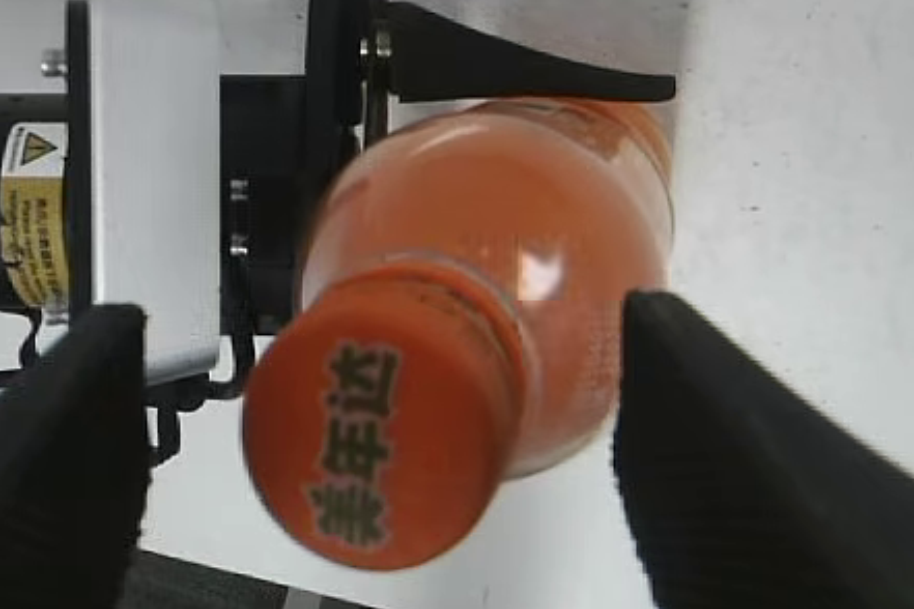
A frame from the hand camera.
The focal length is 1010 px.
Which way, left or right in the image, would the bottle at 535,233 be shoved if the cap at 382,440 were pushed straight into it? right
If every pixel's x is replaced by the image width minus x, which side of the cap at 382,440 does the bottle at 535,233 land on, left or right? left
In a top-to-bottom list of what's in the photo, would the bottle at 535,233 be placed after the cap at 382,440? no
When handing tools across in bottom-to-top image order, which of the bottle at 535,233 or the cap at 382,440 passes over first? the cap
